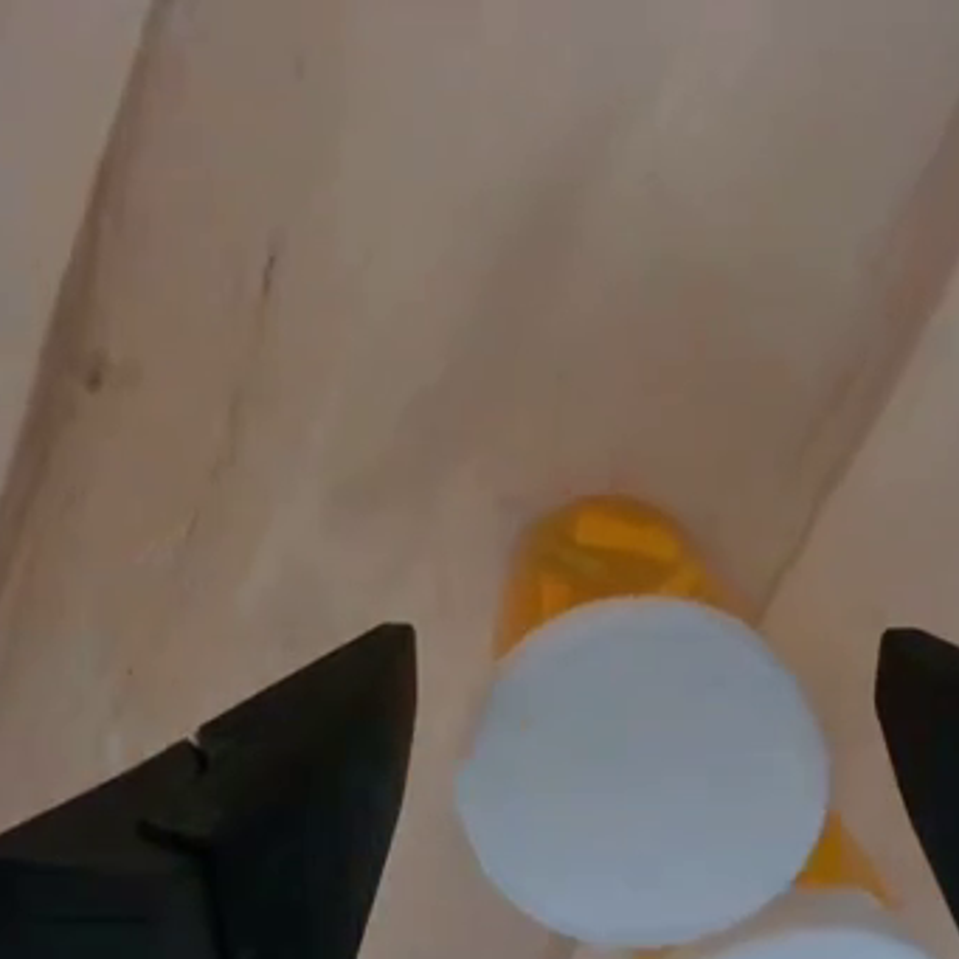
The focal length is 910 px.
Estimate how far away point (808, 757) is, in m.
0.117
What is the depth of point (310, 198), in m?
0.156
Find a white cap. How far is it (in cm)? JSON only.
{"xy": [642, 777], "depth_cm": 11.6}
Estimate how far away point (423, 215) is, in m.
0.158
